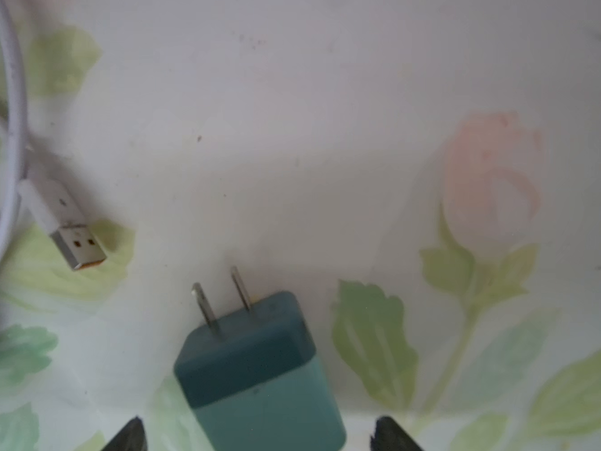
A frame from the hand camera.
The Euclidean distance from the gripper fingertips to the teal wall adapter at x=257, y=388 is 14 mm.
